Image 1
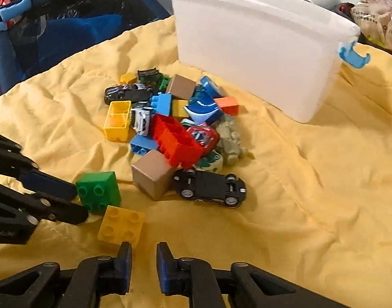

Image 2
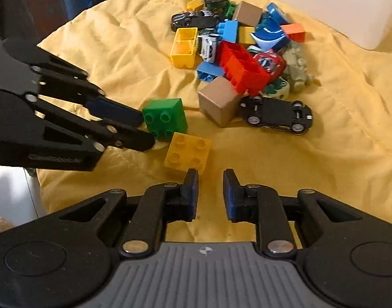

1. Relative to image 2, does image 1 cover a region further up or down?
up
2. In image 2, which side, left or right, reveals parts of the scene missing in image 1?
left
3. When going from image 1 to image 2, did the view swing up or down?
down
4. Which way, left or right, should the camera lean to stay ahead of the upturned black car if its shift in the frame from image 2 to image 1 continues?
left
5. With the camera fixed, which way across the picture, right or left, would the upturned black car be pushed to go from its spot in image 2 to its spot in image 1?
left
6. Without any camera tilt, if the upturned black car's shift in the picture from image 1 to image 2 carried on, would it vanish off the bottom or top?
top
